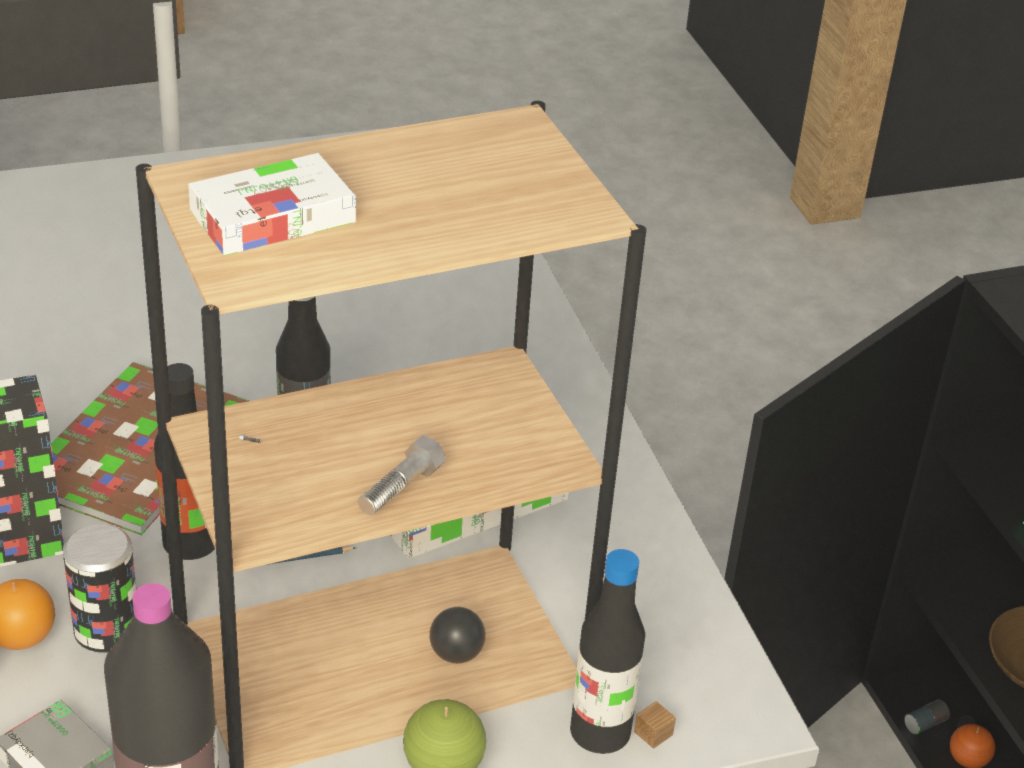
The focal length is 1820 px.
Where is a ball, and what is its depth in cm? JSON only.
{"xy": [457, 635], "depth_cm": 179.9}
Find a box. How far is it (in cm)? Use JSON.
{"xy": [271, 203], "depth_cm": 143.7}
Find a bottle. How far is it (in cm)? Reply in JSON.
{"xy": [609, 661], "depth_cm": 168.1}
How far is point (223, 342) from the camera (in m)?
2.23
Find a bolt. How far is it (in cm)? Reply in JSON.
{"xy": [404, 473], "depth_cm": 161.0}
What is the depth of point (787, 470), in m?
2.23
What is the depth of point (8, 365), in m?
2.17
